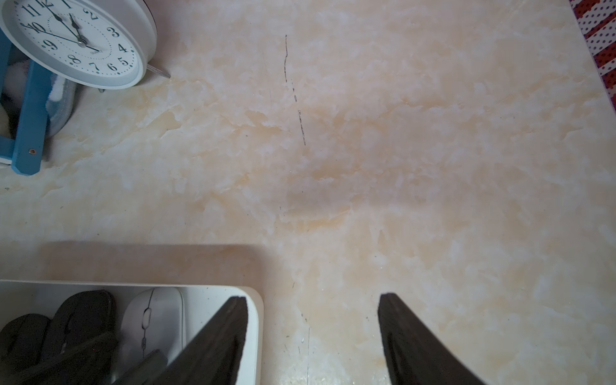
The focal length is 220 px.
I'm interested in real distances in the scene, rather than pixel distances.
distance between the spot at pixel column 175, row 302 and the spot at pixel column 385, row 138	0.270 m
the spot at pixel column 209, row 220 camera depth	0.239 m
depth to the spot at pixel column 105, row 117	0.273 m
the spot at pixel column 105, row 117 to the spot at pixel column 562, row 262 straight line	0.536 m
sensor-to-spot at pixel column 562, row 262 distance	0.213 m
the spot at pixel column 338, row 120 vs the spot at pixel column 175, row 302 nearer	The spot at pixel column 175, row 302
